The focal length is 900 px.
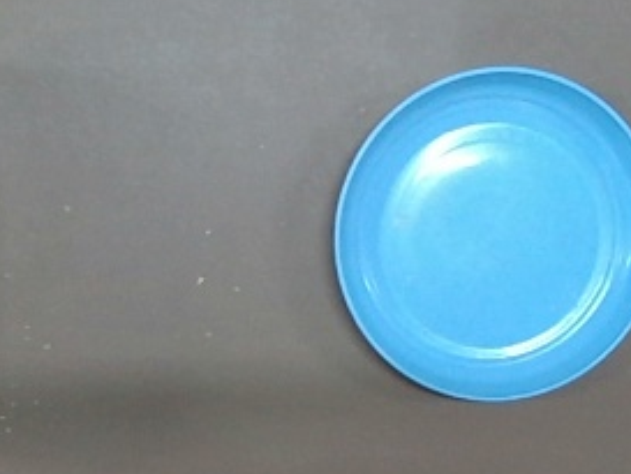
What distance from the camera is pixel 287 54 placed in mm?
552

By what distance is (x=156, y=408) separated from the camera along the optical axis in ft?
1.81

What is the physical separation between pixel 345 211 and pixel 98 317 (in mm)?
165

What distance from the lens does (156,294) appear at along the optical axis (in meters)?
0.55

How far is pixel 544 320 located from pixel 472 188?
0.09m

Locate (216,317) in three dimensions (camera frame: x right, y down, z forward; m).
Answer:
(-0.062, 0.051, 0.554)

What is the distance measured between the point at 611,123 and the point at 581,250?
0.08 m

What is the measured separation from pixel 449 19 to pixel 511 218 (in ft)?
0.41

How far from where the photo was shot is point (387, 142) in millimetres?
543

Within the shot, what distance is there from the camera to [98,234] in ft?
1.79

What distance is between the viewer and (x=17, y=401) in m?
0.55

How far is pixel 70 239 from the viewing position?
545 mm

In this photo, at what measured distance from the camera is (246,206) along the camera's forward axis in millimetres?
553

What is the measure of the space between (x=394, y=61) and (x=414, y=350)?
6.91 inches

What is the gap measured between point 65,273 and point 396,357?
20.9 centimetres

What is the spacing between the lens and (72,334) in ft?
1.79

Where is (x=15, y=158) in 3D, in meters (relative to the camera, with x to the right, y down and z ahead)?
(-0.181, -0.047, 0.540)

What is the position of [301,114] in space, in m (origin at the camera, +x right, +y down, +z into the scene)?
(-0.009, -0.073, 0.554)
